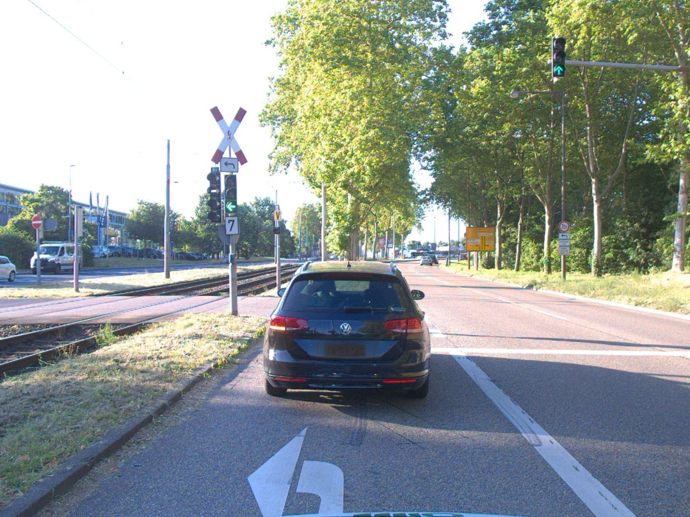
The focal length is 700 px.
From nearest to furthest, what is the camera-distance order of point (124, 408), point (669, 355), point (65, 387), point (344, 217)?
1. point (124, 408)
2. point (65, 387)
3. point (669, 355)
4. point (344, 217)

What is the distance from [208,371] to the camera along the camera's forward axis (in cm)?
872

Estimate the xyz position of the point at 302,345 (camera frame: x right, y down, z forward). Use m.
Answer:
(-0.41, 0.80, 6.73)

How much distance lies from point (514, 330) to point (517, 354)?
394 centimetres

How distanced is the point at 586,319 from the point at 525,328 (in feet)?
11.9

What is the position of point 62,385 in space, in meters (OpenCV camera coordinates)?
(-3.03, 1.30, 7.62)

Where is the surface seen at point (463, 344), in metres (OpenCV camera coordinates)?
(2.08, 1.45, 12.17)

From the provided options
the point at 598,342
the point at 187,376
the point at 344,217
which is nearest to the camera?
the point at 187,376

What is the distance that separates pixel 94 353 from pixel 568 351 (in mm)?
7493

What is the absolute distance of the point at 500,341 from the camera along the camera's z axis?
1286cm

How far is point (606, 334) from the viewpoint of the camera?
14289 millimetres

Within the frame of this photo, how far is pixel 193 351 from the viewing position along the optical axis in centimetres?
996

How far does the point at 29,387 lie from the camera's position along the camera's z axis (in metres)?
7.65

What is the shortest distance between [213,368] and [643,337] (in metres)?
8.98

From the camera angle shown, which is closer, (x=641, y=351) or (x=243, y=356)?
(x=243, y=356)

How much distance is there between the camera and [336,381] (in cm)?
668

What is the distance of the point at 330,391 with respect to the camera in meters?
6.67

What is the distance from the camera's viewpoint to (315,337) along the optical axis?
22.0 ft

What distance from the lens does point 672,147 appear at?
29.3m

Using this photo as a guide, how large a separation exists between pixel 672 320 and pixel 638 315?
1.64 m

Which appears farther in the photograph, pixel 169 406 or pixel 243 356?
pixel 243 356

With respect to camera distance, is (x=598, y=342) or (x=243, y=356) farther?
(x=598, y=342)

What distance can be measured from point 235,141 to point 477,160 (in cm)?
6379
